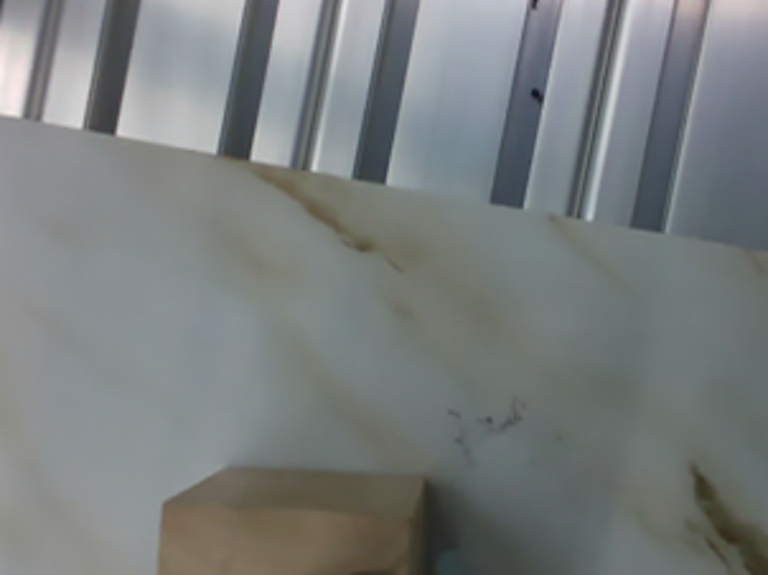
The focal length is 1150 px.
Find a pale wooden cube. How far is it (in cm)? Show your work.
Location: (270, 533)
Endpoints: (161, 548), (420, 548)
Size in pixels = 420 - 161 = 259 px
Real size ≈ 6.0 cm
Distance = focal length · real size / size in pixels = 1150 · 6.0 / 259 = 26.6 cm
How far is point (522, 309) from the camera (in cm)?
32.1
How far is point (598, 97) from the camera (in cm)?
32.3
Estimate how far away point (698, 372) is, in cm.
31.7
